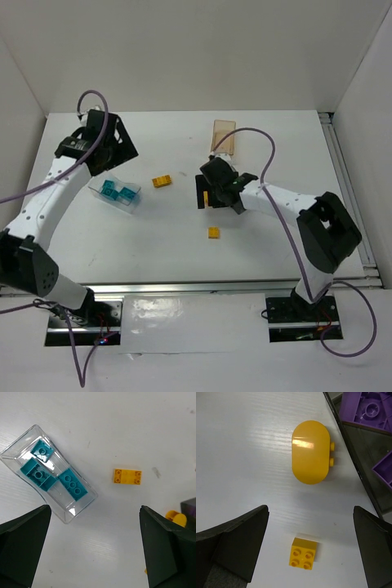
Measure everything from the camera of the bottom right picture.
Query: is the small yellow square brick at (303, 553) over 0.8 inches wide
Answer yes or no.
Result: yes
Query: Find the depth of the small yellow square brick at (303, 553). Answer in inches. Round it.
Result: 8 inches
